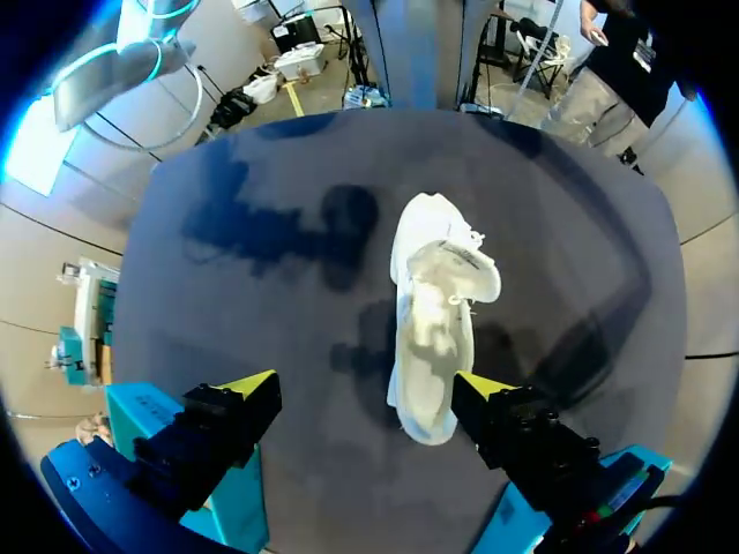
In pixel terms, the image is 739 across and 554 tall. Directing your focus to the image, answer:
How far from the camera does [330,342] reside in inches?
12.87

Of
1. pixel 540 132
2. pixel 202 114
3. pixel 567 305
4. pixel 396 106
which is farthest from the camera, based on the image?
pixel 202 114

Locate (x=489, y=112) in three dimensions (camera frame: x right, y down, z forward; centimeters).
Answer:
(56.0, -78.3, 81.6)

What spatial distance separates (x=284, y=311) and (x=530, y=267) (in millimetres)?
368

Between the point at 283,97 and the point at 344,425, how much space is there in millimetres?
2349

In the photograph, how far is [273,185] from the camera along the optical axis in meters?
0.398

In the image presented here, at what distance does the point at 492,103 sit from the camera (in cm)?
123.0

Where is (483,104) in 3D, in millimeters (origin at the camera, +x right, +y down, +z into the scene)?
(817, -1256, 1232)

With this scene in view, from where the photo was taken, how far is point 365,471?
28.1cm

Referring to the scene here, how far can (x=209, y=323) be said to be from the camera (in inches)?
14.54

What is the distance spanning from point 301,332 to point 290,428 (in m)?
0.155

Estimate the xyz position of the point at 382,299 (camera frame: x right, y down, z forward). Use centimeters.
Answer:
(2.1, 2.2, 32.5)

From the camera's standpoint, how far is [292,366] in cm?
33.0

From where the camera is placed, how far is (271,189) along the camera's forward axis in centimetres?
39.6

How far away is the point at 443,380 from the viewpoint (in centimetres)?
21.0

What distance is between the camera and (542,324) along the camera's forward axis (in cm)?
27.8

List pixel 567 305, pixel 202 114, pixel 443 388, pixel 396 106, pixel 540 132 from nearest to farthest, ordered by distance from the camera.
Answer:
pixel 443 388, pixel 567 305, pixel 540 132, pixel 396 106, pixel 202 114

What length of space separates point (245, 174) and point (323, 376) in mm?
411

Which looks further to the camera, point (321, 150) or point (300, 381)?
point (321, 150)

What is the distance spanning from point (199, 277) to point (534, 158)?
0.668 m

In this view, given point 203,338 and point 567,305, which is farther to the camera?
point 203,338

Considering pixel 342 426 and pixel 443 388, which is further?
pixel 342 426

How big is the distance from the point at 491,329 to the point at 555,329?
0.110 metres
